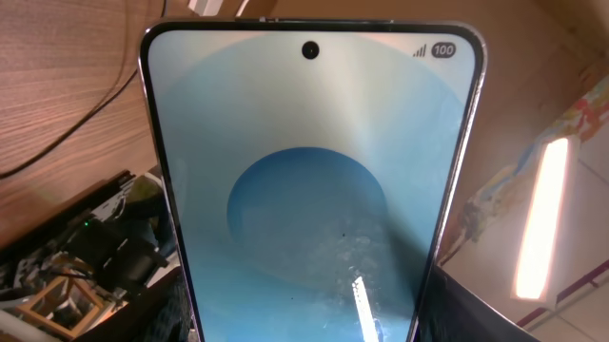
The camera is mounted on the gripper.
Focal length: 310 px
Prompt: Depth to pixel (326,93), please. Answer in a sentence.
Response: Looking through the camera, pixel (326,93) is about 0.069 meters away.

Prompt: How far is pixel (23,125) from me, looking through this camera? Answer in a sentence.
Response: Seen from the camera, pixel (23,125) lies at a depth of 0.293 meters.

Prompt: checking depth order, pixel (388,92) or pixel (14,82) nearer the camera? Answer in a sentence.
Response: When pixel (388,92) and pixel (14,82) are compared by distance to the camera, the closer is pixel (388,92).

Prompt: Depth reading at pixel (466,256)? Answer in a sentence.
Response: The estimated depth of pixel (466,256) from the camera is 2.393 meters.

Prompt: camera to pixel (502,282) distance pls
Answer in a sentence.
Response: The z-distance from the camera to pixel (502,282) is 2.136 meters.

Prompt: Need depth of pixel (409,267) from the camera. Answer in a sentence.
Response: The photo places pixel (409,267) at a depth of 0.089 meters.

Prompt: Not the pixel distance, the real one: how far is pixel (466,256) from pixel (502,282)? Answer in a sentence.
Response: Measured point to point, pixel (466,256) and pixel (502,282) are 0.305 meters apart.

